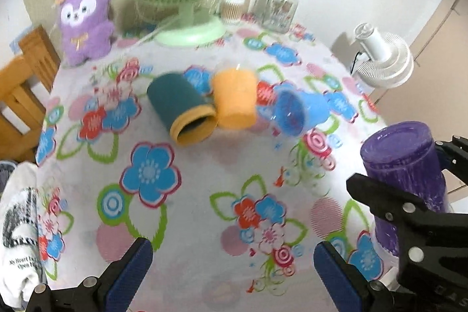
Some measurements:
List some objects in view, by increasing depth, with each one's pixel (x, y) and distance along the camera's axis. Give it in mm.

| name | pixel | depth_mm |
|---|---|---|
| orange cup | [234, 87] | 250 |
| blue cup | [295, 113] | 302 |

